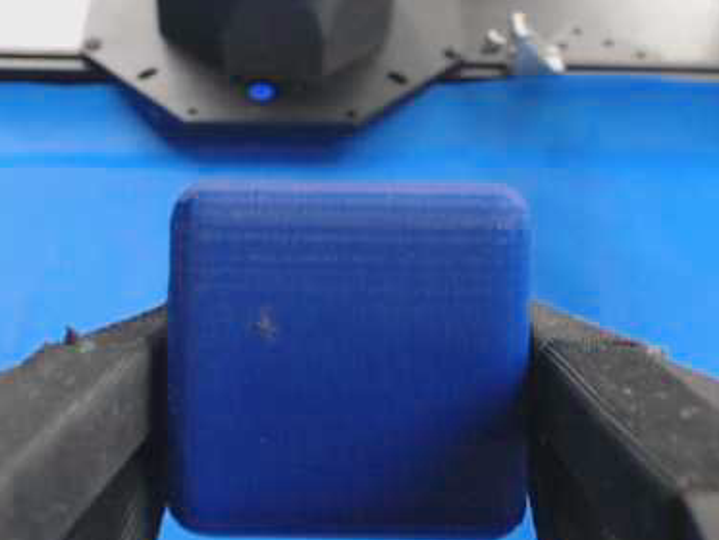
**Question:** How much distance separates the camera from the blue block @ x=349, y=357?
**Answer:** Close to 14.3 cm.

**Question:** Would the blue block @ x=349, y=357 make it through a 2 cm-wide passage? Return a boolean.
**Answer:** False

